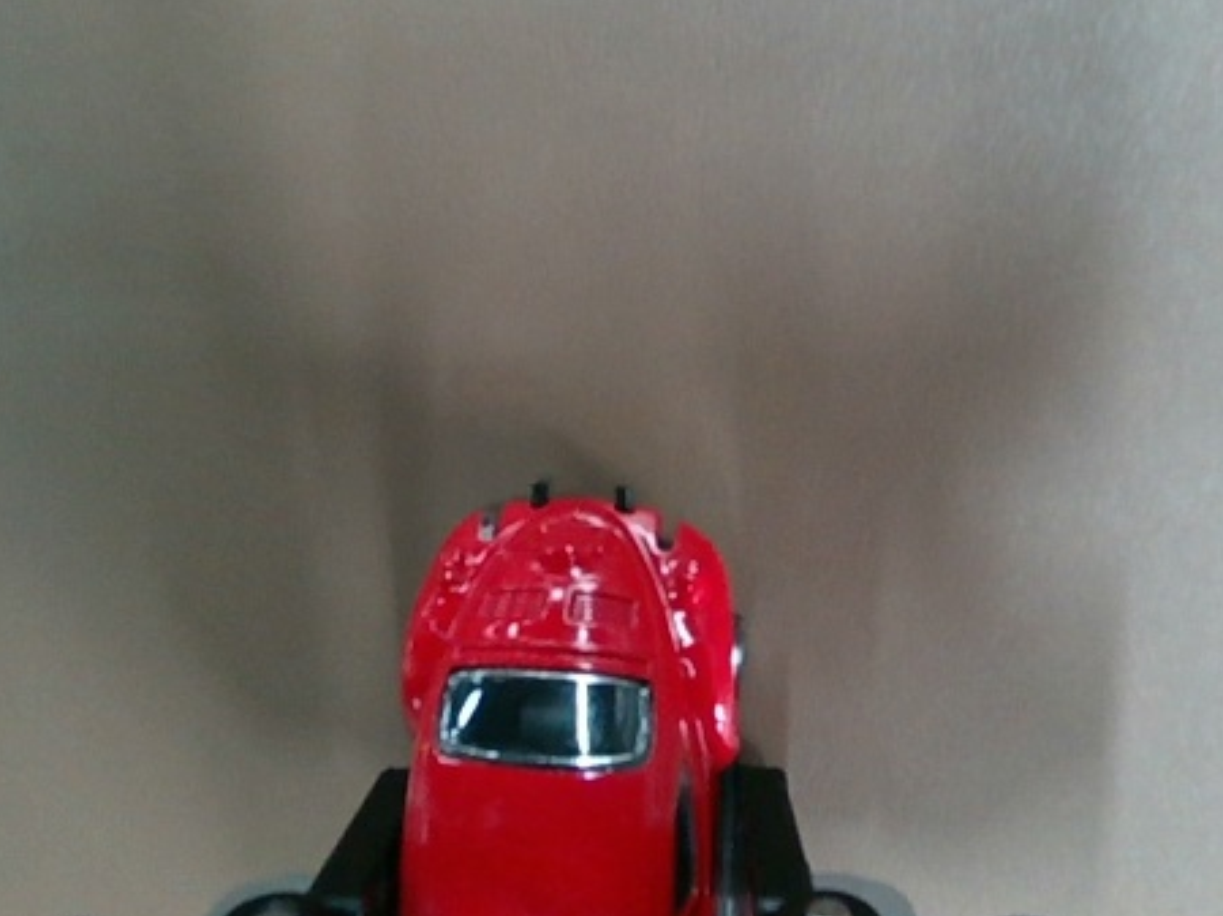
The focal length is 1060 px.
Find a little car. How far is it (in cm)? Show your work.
Position in the image: (572, 645)
Endpoints: (412, 775), (719, 778)
Size in pixels = √((719 − 412)² + (778 − 775)²) = 307 px
True size ≈ 3.9 cm
Distance from the camera = focal length × true size ÷ size in pixels = 1060 × 3.9 ÷ 307 = 13.5 cm
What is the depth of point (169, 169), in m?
0.155
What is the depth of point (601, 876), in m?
0.122
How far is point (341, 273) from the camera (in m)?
0.153
